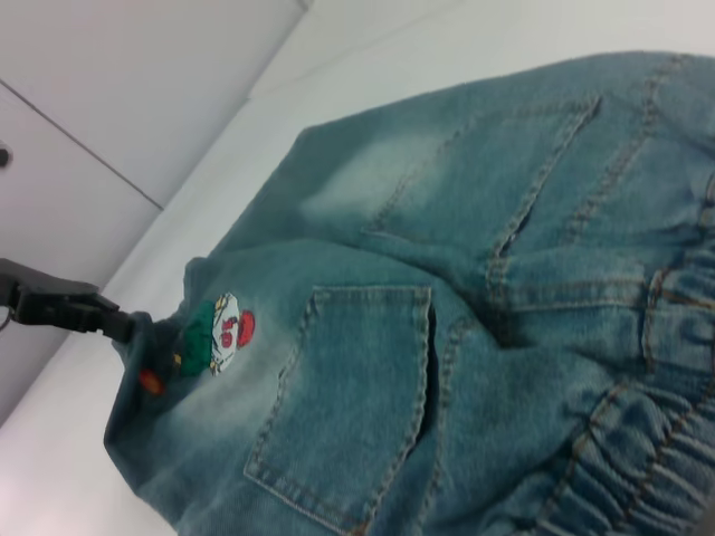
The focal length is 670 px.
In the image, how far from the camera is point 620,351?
224mm

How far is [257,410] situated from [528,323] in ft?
0.630

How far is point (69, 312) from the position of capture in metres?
0.561

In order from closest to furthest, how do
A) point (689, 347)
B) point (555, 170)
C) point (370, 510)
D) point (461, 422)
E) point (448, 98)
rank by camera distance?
point (689, 347) → point (461, 422) → point (370, 510) → point (555, 170) → point (448, 98)

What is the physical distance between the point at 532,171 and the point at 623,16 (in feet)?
0.436

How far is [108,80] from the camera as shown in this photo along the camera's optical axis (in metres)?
0.885

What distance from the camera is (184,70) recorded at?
94.1 cm

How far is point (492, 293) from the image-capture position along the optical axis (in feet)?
0.898

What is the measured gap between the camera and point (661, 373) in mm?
213

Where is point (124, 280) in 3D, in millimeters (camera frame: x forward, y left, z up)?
(824, 290, -13)

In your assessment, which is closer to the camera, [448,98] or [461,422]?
[461,422]

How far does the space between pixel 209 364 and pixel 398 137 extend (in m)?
0.216

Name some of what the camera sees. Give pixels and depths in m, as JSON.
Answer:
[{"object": "white wall panel", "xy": [135, 67], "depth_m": 0.903}]

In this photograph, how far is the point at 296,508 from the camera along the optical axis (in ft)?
1.006

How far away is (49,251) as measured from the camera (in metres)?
0.856

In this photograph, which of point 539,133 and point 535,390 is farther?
point 539,133

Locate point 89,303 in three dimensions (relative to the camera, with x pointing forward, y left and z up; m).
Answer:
(0.579, 0.233, -0.028)

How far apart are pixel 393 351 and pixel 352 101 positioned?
1.319 feet
